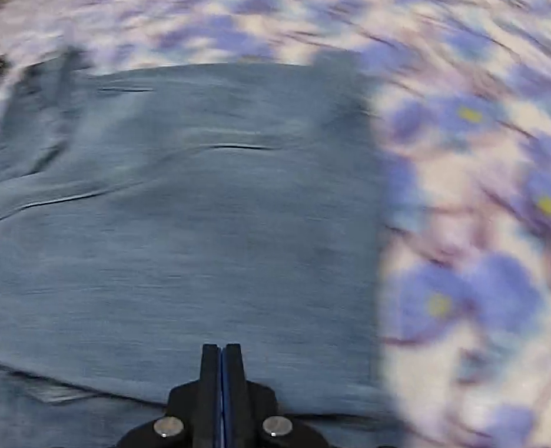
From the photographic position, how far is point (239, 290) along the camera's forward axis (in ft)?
0.527

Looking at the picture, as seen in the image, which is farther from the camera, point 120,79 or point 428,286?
point 120,79

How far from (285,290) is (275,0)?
0.873ft

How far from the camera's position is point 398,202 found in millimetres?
169

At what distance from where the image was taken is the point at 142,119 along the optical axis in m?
0.241

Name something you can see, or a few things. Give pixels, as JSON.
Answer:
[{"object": "flowery bed", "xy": [541, 207]}]

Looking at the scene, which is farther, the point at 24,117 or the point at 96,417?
the point at 24,117

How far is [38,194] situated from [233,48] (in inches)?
7.46

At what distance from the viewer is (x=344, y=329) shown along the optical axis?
0.478 feet

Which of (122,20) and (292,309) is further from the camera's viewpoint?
(122,20)

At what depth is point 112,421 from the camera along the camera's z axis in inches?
5.77

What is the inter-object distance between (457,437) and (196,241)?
155 mm

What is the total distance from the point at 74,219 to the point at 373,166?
0.183 meters

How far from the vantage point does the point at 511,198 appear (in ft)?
0.501

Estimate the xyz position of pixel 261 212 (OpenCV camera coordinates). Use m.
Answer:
(-0.007, -0.006, 0.177)

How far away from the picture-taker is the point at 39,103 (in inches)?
11.83

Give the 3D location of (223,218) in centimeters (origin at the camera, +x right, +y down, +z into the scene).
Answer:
(-2.6, -0.3, 18.1)

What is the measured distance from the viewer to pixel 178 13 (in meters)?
0.309
